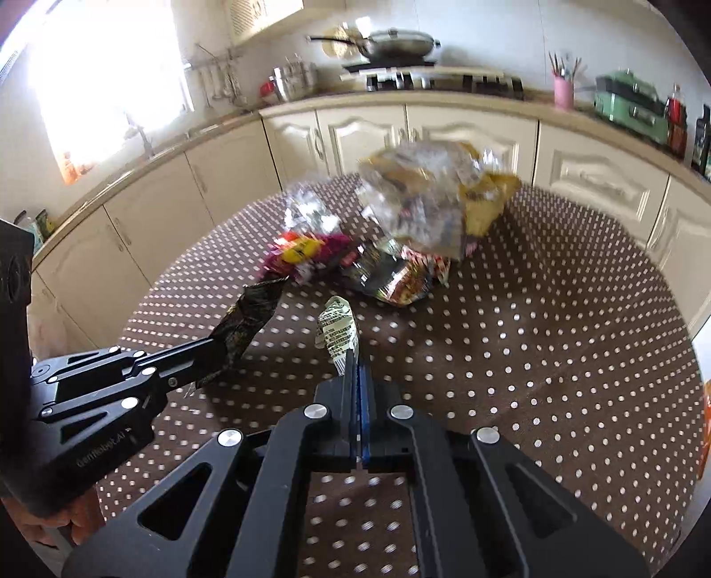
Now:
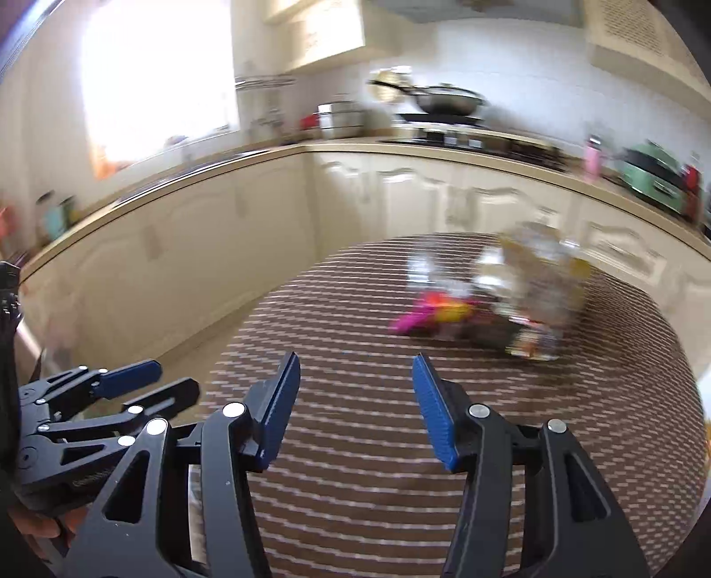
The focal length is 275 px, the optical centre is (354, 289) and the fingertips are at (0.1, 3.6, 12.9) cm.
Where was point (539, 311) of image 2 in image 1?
[424, 240]
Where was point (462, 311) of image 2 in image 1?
[305, 248]
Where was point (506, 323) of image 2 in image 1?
[379, 259]
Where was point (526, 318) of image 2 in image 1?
[406, 251]
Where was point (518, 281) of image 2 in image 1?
[386, 205]
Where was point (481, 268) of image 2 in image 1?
[364, 199]
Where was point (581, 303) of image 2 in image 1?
[483, 225]
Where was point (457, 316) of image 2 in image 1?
[300, 254]
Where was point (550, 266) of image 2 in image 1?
[432, 180]
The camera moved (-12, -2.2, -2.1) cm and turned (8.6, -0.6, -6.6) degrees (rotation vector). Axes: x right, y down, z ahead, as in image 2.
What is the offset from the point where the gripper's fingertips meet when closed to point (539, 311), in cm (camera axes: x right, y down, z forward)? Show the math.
In image 1: (424, 240)
Lens distortion: too large to triangulate
Depth ~ 21.9 cm
Right of the camera ~ 17.7 cm
Down from the camera ~ 2.0 cm
Offset = (right, down, depth) - fingertips = (17.7, 2.0, 21.9) - (0.1, 3.6, 12.9) = (17.6, -1.6, 9.0) cm
Between the fingers? no
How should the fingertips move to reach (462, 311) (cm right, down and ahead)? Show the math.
In image 1: (305, 248)
Lens distortion: small
With the camera's turn undone = (305, 248) rotated by (-8.6, 0.6, 6.6) degrees = (311, 284)
Shift in x = 311 - 462 = -151 px
Pixels from centre = 311 - 354 = -43 px
Depth = (focal length * move right - pixels from centre * move ahead) / shift = (275 * (-12) - (-43) * (-2.1)) / (-151) = (-3300 - 90.3) / (-151) = -3390.3 / (-151) = 22.5 cm
Right of the camera ~ 9.4 cm
Down from the camera ~ 1.9 cm
Offset = (right, down, depth) - fingertips = (9.4, 1.9, 22.5) - (0.1, 3.6, 12.9) = (9.3, -1.7, 9.6) cm
Between the fingers? no
